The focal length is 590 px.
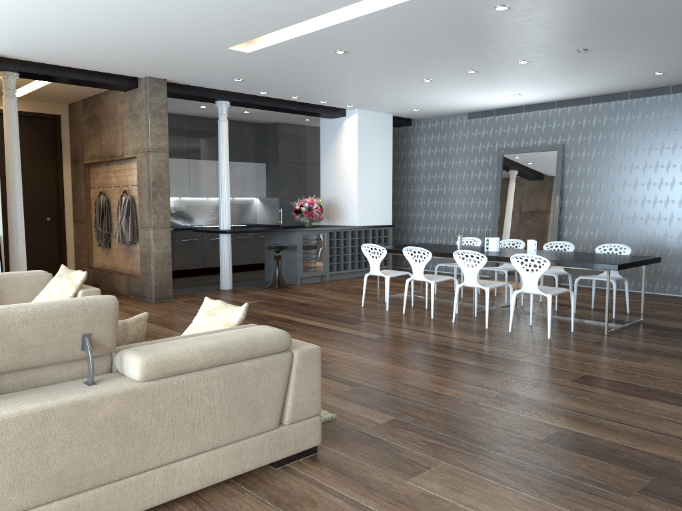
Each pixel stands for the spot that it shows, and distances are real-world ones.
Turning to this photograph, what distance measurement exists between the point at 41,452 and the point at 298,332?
4.02 meters

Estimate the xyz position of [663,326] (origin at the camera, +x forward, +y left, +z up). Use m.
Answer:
(6.39, -3.49, -0.77)

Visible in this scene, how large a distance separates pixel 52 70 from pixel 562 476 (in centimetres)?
711

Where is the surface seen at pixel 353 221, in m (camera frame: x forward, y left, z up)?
(10.60, -0.22, 0.60)

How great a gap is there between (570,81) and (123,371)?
24.5ft

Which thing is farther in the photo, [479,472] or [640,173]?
[640,173]

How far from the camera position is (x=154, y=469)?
250 centimetres

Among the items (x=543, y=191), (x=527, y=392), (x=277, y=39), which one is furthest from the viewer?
(x=543, y=191)

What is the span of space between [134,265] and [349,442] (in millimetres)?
6151

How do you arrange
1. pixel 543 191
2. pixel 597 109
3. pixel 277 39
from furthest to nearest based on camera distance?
1. pixel 543 191
2. pixel 597 109
3. pixel 277 39

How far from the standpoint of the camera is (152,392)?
2465mm

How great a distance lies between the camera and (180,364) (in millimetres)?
2544

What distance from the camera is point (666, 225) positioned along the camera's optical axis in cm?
852

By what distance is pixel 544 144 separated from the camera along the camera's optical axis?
32.2 ft

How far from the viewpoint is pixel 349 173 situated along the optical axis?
10.6 meters

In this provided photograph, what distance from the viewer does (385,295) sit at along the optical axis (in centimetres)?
798

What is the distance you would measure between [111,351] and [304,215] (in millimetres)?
7595

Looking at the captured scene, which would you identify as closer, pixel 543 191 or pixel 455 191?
pixel 543 191

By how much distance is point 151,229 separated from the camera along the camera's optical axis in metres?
7.89

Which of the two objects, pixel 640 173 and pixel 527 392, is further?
pixel 640 173

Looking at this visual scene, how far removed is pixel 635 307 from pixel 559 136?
10.8 feet

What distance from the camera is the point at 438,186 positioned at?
37.5 ft

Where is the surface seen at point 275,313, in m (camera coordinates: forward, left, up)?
(7.19, 0.80, -0.71)
